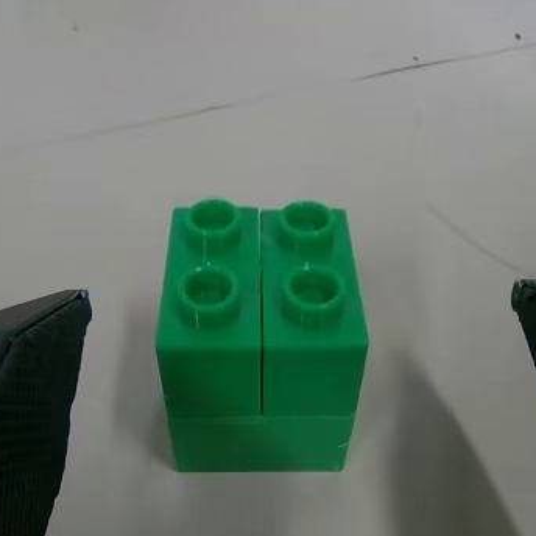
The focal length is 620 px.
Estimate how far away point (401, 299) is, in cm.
14.4
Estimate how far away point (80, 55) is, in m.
0.232
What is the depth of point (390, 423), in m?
0.122
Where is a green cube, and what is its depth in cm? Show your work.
Location: (211, 296)
Opposite edges: (208, 200), (208, 415)
Apparent size = 415 - 200 = 215 px
Actual size ≈ 3.7 cm
Depth = focal length × actual size / apparent size = 620 × 3.7 / 215 = 10.7 cm
